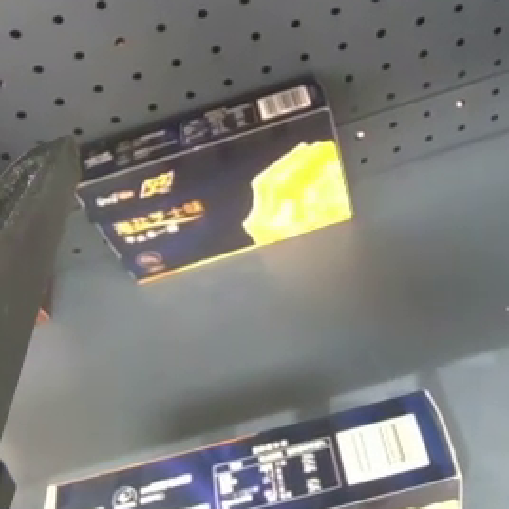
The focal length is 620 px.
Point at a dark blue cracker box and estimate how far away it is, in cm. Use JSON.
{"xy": [207, 185], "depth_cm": 39.4}
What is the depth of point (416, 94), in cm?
42.6
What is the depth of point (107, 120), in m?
0.391
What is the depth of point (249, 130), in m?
0.374
